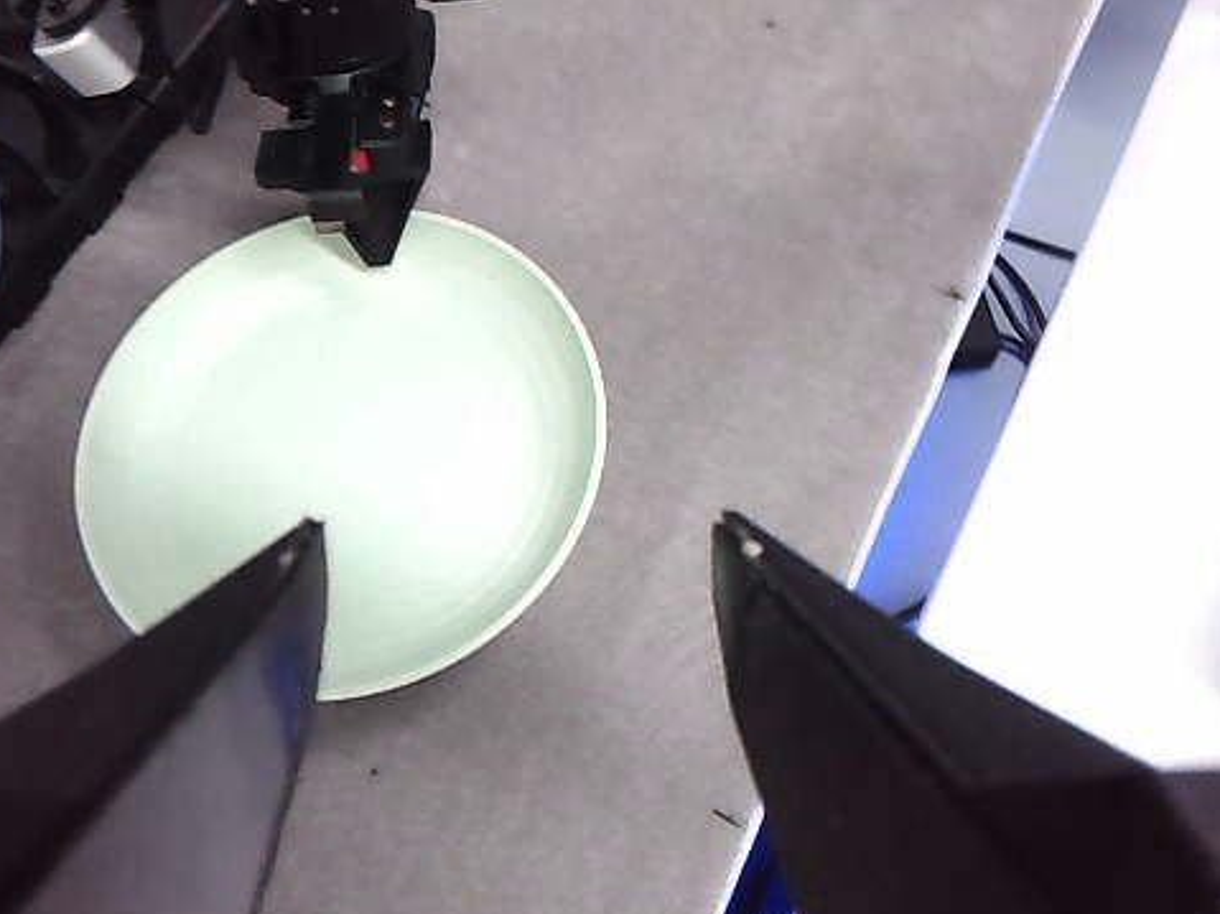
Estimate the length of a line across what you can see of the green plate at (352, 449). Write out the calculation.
Actual size ≈ 19.8 cm
Edge pixels: (113, 356), (578, 531)
Apparent size = √((578 - 113)² + (531 - 356)²) = 497 px
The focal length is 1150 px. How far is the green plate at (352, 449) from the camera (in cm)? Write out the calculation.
Depth = focal length · actual size / apparent size = 1150 · 19.8 / 497 = 45.8 cm
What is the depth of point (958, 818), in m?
0.08
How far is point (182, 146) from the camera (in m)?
0.54
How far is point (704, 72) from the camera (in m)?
0.53
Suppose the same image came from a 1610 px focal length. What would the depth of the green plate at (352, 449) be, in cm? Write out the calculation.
Depth = focal length · actual size / apparent size = 1610 · 19.8 / 497 = 64.1 cm
